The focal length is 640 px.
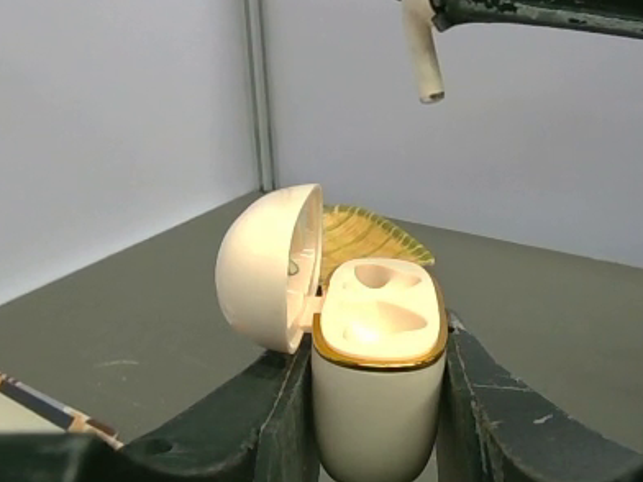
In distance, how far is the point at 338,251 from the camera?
2.583ft

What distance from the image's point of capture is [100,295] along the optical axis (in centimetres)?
72.7

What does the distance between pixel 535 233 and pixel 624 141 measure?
0.168 meters

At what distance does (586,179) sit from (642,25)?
68.3 centimetres

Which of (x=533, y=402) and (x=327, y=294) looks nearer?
(x=533, y=402)

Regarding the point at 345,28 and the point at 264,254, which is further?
the point at 345,28

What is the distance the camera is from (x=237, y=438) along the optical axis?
0.080m

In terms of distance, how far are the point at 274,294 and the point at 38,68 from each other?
2.398ft

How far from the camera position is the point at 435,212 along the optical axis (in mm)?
923

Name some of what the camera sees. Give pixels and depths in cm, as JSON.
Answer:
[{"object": "charging case", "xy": [374, 440], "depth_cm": 10.6}]

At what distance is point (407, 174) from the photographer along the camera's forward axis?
93.0 centimetres

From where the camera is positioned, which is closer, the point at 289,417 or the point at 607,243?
the point at 289,417

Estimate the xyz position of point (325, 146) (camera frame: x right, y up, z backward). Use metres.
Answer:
(0.008, 0.147, -1.004)

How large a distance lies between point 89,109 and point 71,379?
1.189 ft

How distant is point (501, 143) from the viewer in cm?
83.0

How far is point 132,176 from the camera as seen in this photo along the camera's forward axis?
2.851 feet

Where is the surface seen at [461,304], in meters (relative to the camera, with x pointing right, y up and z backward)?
(0.149, -0.067, -0.669)

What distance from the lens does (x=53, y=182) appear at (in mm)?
779
